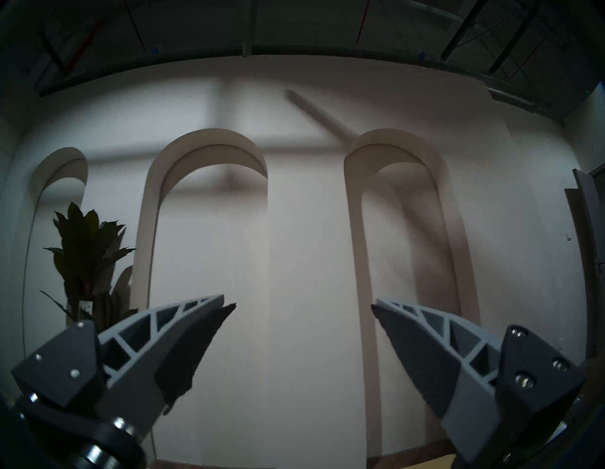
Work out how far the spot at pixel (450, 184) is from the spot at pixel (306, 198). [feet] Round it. 3 ft
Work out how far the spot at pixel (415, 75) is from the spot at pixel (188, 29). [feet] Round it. 11 ft
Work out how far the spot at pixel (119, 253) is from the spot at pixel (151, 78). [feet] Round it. 5 ft
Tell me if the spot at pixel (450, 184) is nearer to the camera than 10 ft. yes
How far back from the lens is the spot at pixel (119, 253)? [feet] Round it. 4 ft
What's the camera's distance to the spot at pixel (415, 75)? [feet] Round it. 6 ft
